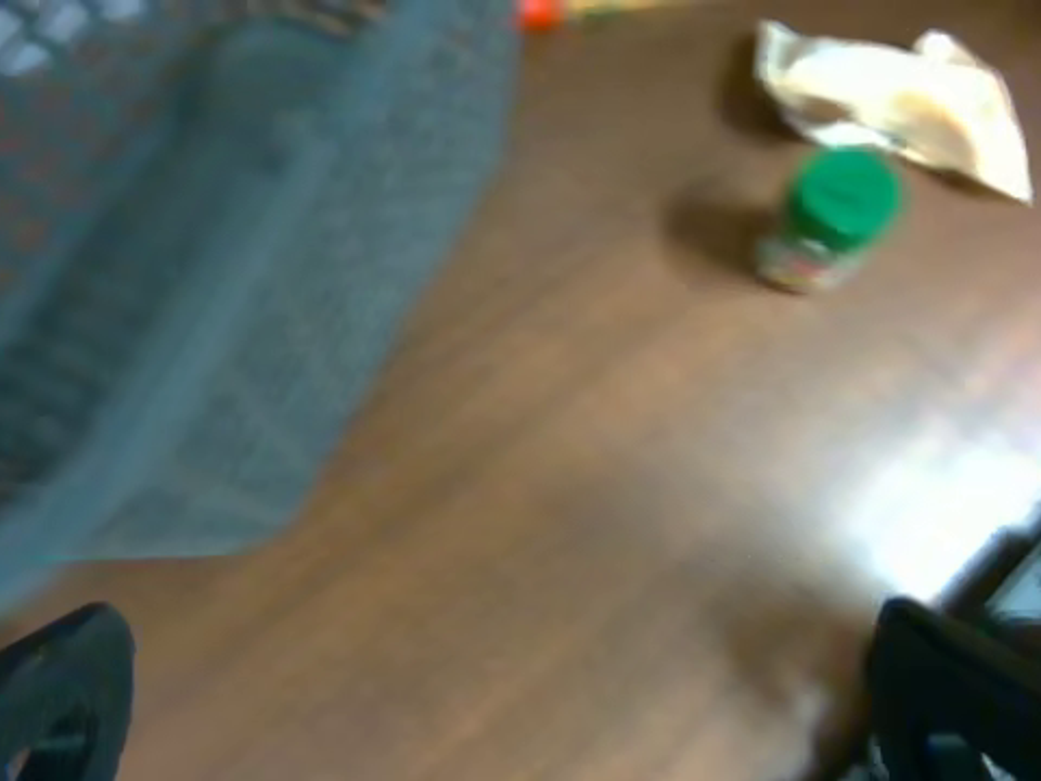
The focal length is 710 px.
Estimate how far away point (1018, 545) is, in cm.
45.0
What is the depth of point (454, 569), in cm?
43.2
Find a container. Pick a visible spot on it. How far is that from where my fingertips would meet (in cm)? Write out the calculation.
Where the fingertips would meet: pixel (518, 641), depth ≈ 9.5 cm
Container: pixel (840, 207), depth ≈ 42.9 cm
Ahead = object depth − fingertip depth = 42.9 − 9.5 = 33.4 cm
Right of the fingertips ≈ 19.3 cm
Down from the fingertips ≈ -14.7 cm
Straight-line distance = √(ahead² + right² + down²) = √(33.4² + 19.3² + (-14.7)²) = 41.3 cm
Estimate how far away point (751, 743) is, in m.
0.406
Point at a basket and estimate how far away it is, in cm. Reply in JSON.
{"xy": [157, 185], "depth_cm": 47.8}
